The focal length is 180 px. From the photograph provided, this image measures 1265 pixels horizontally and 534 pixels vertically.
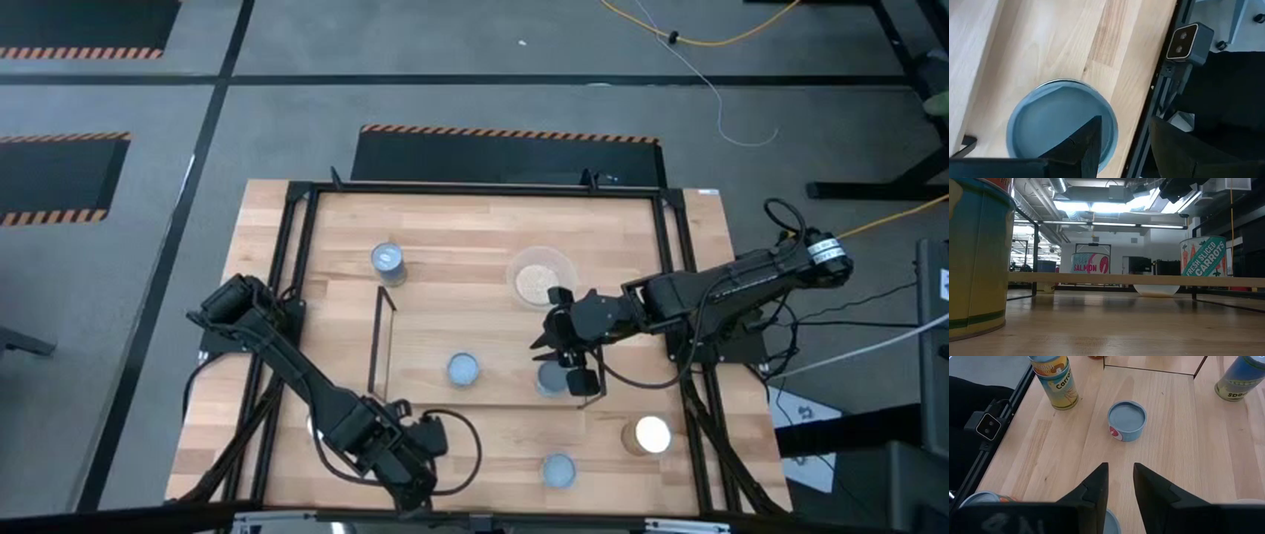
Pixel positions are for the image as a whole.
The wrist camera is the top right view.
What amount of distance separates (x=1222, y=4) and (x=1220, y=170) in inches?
58.72

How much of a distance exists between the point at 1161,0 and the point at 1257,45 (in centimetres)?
147.7

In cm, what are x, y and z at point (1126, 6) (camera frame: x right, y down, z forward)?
(2.6, -11.0, 23.6)

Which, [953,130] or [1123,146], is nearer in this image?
[953,130]

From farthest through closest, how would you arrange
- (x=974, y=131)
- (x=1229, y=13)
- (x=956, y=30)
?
(x=1229, y=13)
(x=974, y=131)
(x=956, y=30)

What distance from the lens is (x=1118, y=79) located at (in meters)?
0.24

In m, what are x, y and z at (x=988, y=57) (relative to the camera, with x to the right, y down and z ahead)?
(-0.134, -0.036, 0.200)

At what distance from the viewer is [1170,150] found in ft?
0.25

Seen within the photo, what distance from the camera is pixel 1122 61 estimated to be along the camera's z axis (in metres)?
0.24

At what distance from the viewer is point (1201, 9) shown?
1149 millimetres

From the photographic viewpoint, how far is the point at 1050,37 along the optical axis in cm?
21.5

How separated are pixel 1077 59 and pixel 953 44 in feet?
0.40

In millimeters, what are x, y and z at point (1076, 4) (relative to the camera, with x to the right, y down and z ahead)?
(-38, -104, 219)

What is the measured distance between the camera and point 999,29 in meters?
0.20

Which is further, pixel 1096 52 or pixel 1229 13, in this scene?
pixel 1229 13

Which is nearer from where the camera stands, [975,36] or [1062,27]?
[975,36]

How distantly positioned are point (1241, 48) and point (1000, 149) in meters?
1.55

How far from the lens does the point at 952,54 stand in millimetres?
156

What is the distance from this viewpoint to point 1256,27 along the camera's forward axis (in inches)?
49.88

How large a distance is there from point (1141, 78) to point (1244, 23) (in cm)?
143.2

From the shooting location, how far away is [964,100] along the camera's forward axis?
160mm

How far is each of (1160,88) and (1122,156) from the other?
11.2 cm

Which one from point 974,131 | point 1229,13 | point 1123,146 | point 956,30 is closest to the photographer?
point 956,30
